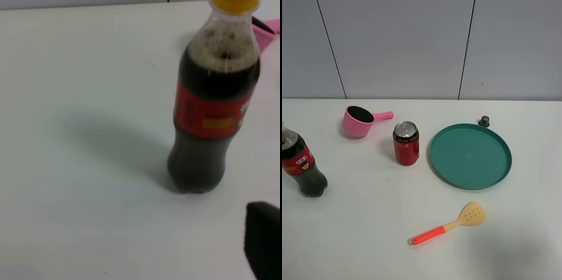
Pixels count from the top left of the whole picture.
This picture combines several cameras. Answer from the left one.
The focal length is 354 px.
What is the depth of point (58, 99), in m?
0.498
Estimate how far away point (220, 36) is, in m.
0.257
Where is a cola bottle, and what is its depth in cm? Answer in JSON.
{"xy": [216, 99], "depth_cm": 27.2}
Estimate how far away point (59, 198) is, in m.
0.392
